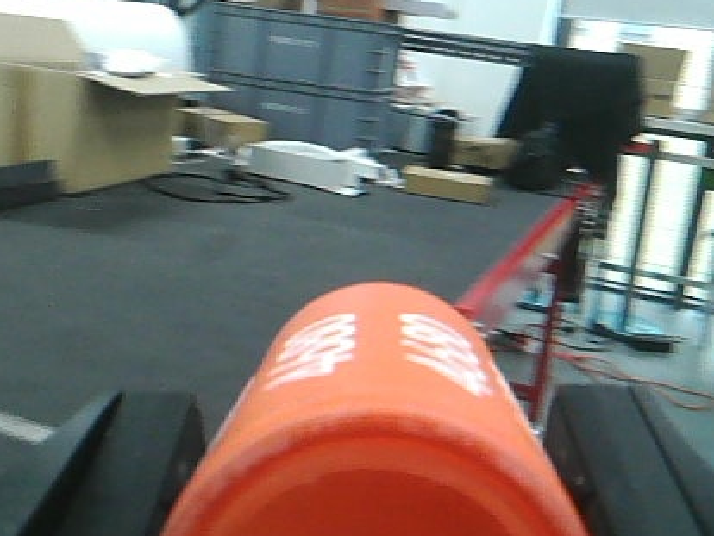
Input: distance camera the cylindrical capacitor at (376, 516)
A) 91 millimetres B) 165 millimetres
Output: A)
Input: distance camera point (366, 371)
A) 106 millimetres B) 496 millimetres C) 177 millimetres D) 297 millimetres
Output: A)
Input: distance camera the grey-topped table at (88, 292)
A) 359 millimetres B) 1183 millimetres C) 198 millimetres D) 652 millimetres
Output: B)
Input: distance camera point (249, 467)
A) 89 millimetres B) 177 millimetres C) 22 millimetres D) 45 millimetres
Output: A)
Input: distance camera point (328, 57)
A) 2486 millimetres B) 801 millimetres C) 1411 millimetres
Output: A)
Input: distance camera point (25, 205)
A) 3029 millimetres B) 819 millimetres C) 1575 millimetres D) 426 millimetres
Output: C)
